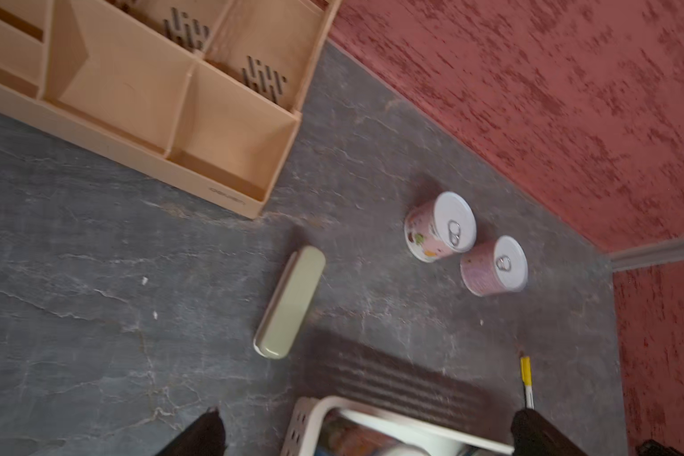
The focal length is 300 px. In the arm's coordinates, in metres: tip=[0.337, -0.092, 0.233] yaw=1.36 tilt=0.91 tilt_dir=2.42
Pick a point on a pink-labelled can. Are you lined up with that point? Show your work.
Pink-labelled can: pixel (440, 222)
Going straight down, the gripper lands at: (239, 376)
Offset right in the image ≈ 0.208 m
Offset up in the image ≈ 0.165 m
Image right, in the arm's axes = (cos(yaw), sin(yaw)) = (cos(1.36), sin(1.36)) = (0.209, 0.978)
Image up, in the arm's axes = (-sin(yaw), cos(yaw)) = (-0.978, 0.209)
Move = offset right × image right + offset up × image up = 0.208 × (0.209, 0.978) + 0.165 × (-0.978, 0.209) = (-0.118, 0.238) m
New position = tip + move = (0.337, -0.092) + (-0.118, 0.238) = (0.219, 0.146) m
Distance to move = √((-0.118)² + 0.238²) = 0.266 m
Lined up (within 0.02 m)? 0.266 ≥ 0.02, so no
